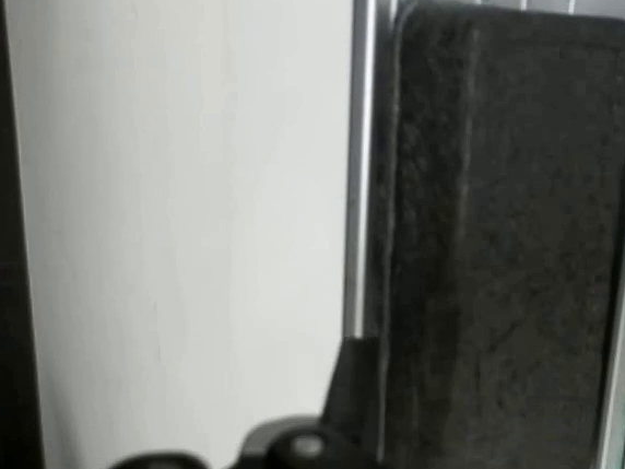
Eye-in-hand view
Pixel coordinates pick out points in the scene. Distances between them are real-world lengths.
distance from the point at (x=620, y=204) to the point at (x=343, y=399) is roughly 0.09 m
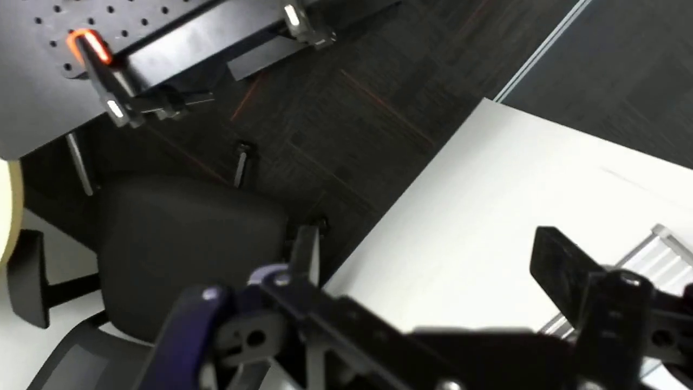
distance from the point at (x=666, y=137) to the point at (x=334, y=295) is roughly 1.16 m
